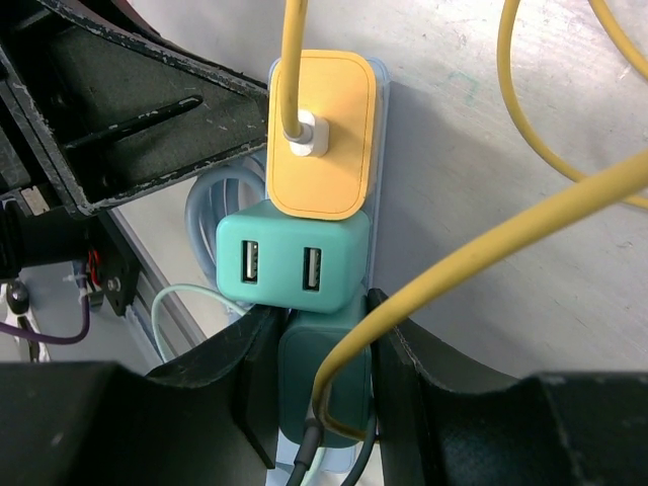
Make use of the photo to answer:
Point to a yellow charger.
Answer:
[344, 167]

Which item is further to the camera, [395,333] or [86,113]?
[86,113]

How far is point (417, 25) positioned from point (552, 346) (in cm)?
12.7

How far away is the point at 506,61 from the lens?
0.132 meters

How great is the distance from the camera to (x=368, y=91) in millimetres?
99

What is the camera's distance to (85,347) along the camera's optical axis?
493 mm

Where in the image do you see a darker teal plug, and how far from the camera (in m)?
(302, 354), 0.115 m

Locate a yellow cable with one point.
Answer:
[476,258]

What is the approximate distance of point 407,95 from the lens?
0.517ft

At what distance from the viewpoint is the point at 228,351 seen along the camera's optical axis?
86 mm

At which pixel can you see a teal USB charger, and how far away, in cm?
(292,265), 10.7 cm

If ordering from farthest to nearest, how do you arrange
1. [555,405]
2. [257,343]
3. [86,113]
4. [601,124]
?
[86,113]
[601,124]
[257,343]
[555,405]

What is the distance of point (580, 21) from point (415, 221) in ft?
0.273

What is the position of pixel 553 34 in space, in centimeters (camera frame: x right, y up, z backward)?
(6.8, 6.6, -12.2)

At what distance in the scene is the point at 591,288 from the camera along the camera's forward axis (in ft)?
0.410

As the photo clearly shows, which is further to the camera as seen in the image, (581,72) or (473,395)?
(581,72)

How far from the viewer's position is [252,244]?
0.110 meters

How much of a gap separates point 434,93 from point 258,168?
3.36 inches

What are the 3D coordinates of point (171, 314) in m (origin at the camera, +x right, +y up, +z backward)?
(-0.130, -0.052, -0.321)

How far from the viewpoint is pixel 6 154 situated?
13.5 cm

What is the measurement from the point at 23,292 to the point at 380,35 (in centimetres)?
73.0
